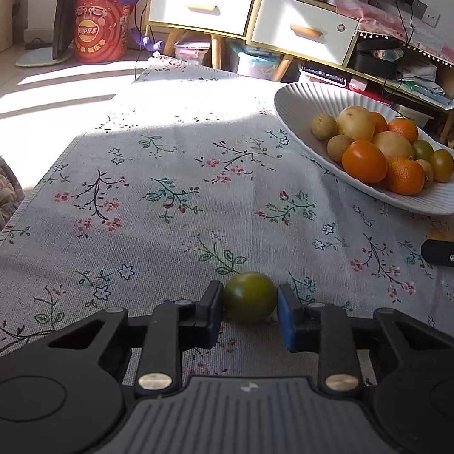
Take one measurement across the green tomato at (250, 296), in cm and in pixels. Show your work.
Real size ≈ 2.5 cm
Endpoints: (250, 272), (250, 325)
Size in the image = 325 − 272 = 53 px
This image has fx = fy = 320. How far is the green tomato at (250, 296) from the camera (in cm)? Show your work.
Depth = focal length × real size ÷ size in the image = 320 × 2.5 ÷ 53 = 15.1 cm
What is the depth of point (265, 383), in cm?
6.1
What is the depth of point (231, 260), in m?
0.177
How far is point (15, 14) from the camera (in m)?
1.055
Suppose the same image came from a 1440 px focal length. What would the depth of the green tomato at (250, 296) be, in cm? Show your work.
Depth = focal length × real size ÷ size in the image = 1440 × 2.5 ÷ 53 = 67.9 cm
